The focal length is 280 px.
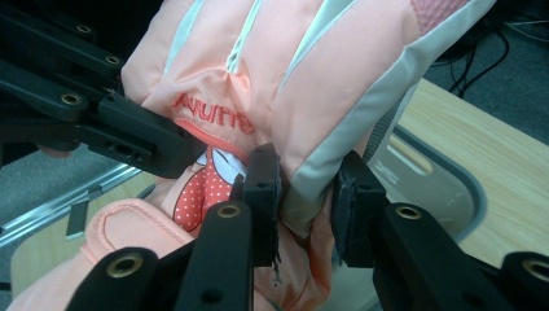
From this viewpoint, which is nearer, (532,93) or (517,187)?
(517,187)

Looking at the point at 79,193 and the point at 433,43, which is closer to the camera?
the point at 433,43

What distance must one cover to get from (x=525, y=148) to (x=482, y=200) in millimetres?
193

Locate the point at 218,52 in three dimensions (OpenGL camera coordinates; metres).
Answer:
(-0.019, 0.035, -0.096)

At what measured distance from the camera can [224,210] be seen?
0.07 meters

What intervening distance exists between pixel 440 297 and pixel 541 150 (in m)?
0.41

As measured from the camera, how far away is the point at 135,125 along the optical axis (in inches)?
3.83

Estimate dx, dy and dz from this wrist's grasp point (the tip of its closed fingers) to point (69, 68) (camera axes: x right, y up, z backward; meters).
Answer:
(-0.094, 0.043, -0.003)

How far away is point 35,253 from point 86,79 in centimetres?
33.6

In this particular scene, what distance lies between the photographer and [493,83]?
1.25 m

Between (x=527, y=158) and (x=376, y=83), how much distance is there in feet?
1.24

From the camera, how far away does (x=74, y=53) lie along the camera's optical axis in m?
0.11

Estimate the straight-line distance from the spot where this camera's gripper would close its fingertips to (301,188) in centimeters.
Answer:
2.4

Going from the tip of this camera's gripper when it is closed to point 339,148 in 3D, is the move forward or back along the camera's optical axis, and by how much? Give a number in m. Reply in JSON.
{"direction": "back", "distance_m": 0.032}

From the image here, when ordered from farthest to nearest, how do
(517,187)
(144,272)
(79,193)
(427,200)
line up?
(79,193) → (517,187) → (427,200) → (144,272)

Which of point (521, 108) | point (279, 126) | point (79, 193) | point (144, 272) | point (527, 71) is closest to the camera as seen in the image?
point (144, 272)

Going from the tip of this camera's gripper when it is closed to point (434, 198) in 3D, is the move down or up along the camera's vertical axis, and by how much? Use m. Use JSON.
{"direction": "down", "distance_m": 0.036}

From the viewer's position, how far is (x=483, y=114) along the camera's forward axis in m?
0.38

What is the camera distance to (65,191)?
382 millimetres

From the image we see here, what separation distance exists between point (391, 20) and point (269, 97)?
39 millimetres

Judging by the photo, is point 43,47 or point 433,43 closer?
point 433,43

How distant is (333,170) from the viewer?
3.40 inches

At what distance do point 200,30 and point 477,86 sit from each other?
150.7 cm

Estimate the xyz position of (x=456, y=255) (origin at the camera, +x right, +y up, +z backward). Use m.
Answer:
(0.035, -0.020, -0.054)

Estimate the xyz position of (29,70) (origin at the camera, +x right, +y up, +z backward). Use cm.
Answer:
(-9.5, 3.3, -10.8)

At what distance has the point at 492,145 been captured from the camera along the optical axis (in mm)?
346

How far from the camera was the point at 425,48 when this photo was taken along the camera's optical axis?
0.232ft
